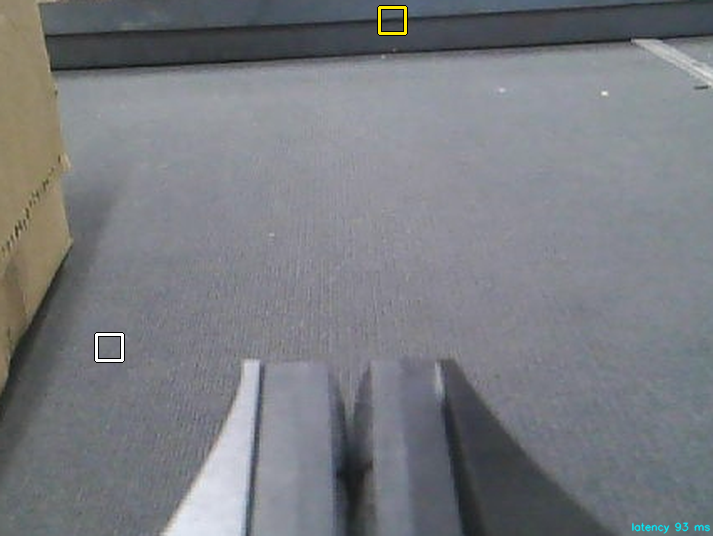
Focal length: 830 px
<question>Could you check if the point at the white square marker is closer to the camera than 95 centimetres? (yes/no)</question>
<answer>Yes.</answer>
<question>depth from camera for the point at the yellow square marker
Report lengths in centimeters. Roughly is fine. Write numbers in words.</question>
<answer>Ninety-three centimetres.</answer>
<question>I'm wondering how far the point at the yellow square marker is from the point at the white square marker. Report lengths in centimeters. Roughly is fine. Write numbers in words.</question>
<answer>Sixty-two centimetres.</answer>
